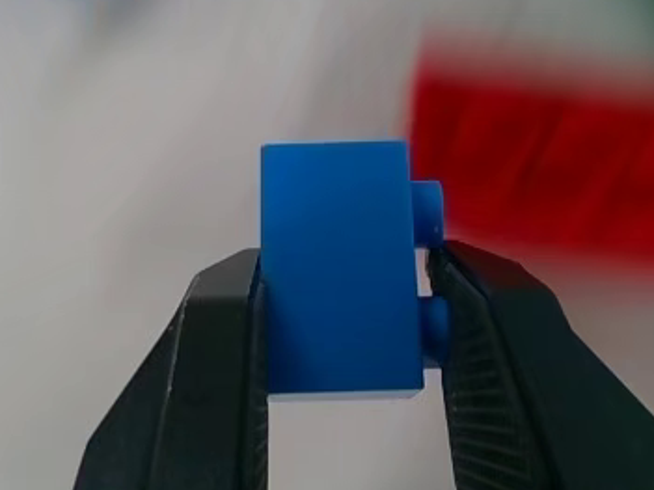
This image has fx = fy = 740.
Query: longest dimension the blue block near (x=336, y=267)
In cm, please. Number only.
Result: 3.1
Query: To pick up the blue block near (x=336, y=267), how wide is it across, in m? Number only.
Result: 0.019
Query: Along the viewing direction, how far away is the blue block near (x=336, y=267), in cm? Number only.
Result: 9.0
